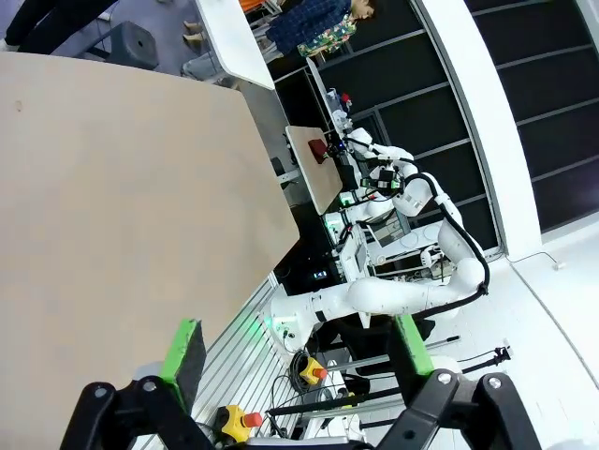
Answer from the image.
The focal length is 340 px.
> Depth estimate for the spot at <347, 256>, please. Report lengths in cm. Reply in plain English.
From where the picture was taken, the spot at <347, 256> is about 231.9 centimeters away.
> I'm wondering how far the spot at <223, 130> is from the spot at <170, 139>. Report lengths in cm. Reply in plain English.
The spot at <170, 139> and the spot at <223, 130> sit about 27.8 centimeters from each other.
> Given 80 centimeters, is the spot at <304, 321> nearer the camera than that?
no
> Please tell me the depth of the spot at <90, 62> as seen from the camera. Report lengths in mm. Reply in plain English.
The spot at <90, 62> has a depth from the camera of 493 millimeters.
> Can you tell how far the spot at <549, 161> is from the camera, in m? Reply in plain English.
The z-distance from the camera to the spot at <549, 161> is 3.539 meters.
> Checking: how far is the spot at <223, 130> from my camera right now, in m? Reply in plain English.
The spot at <223, 130> appears at a camera distance of 0.946 meters.
